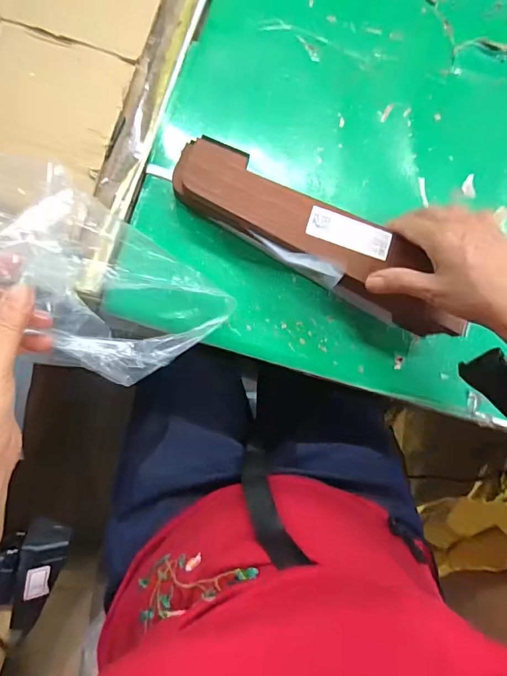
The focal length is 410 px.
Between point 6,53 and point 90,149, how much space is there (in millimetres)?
129

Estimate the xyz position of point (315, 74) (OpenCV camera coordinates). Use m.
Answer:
(0.069, -0.294, 0.455)

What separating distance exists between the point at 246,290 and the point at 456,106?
324 mm

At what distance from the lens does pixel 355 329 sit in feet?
1.367

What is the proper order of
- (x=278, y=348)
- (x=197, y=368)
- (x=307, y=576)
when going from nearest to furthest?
1. (x=307, y=576)
2. (x=278, y=348)
3. (x=197, y=368)

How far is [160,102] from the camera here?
0.430 metres

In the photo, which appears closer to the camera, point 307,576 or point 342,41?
point 307,576

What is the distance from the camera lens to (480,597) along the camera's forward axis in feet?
2.210

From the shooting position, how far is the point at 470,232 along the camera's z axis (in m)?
0.325

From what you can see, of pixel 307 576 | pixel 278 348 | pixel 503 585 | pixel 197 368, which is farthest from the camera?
pixel 503 585

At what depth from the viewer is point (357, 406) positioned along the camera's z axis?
516 millimetres

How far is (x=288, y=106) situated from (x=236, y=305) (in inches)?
9.11

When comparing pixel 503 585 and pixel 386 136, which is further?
pixel 503 585

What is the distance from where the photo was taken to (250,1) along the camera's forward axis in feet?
1.509

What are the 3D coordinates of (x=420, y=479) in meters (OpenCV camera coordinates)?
(0.379, 0.321, 0.929)

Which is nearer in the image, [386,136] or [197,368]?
[386,136]

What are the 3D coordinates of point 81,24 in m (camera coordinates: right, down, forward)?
(-0.179, -0.326, 0.424)

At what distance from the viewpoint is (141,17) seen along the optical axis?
17.30 inches

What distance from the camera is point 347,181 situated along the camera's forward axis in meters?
0.435

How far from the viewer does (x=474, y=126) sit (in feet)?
1.527

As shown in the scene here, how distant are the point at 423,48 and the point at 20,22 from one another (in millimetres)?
436

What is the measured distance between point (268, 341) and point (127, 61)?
12.92 inches

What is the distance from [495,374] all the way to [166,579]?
12.86 inches
